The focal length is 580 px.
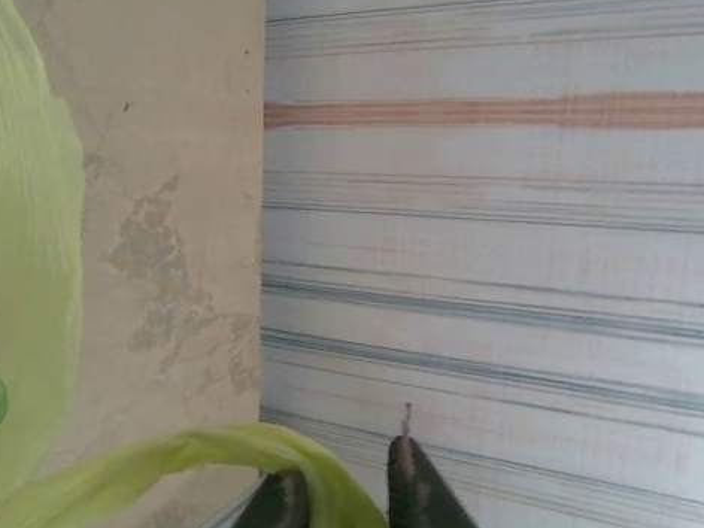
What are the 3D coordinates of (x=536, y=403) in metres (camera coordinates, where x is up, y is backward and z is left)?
(-0.161, -0.674, -0.213)

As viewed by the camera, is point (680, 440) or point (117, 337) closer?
point (117, 337)

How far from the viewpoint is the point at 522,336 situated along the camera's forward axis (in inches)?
26.42

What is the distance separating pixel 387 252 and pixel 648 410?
1.111ft

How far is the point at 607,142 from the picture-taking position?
61.1cm

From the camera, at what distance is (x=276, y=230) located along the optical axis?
0.780 metres

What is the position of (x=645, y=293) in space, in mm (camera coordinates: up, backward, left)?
(-31, -614, -309)

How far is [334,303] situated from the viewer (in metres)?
0.759

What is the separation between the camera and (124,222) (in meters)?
0.511

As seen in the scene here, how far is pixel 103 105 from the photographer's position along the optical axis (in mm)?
477

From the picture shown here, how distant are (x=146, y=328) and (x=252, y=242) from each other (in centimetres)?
19.2

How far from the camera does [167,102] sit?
0.547 meters

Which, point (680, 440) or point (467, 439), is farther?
point (467, 439)

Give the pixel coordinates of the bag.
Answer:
[139, 470]

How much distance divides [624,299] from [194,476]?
506mm

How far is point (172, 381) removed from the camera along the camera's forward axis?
589mm

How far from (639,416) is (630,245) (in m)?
0.187

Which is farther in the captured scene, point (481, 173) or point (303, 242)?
point (303, 242)
